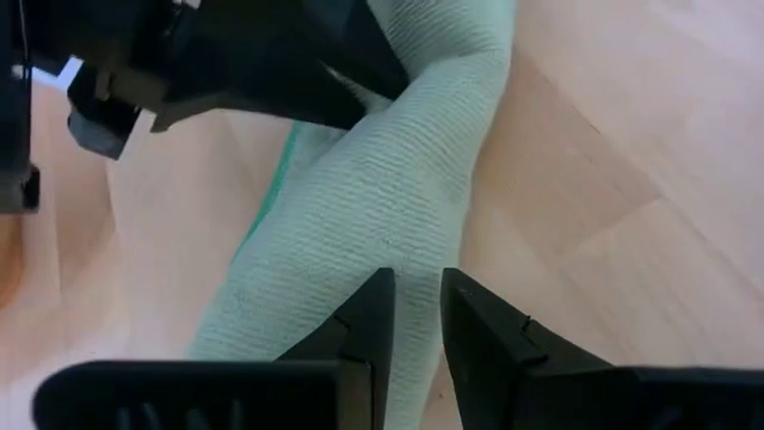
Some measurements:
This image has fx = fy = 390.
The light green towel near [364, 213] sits 122 millimeters from the camera.
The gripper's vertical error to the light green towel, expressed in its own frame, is 15 millimeters up.
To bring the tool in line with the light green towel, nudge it left.
